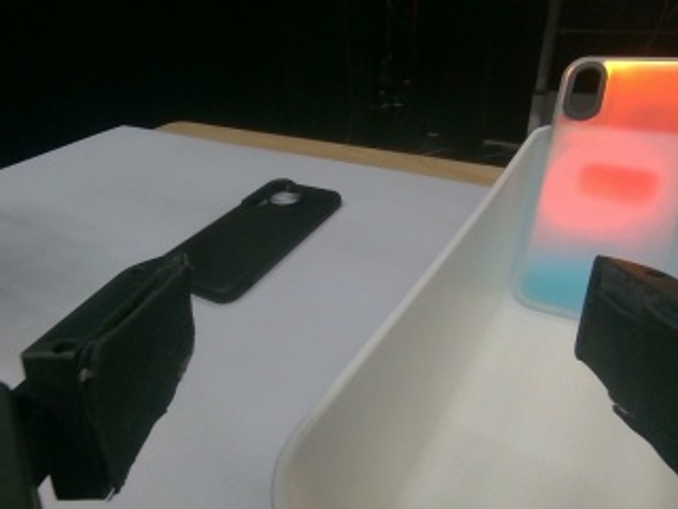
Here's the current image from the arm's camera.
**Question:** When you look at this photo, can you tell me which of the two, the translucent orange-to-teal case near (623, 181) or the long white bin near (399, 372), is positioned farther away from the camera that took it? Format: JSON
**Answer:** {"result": "translucent orange-to-teal case"}

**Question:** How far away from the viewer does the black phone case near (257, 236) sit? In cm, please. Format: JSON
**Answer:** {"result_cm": 35.7}

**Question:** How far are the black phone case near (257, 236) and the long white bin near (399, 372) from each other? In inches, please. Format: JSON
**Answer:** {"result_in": 9.0}

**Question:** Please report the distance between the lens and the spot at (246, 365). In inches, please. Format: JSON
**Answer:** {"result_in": 10.1}

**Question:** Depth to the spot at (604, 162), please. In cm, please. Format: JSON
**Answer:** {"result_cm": 25.8}

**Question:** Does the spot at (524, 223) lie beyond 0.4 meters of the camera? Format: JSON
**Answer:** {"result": false}

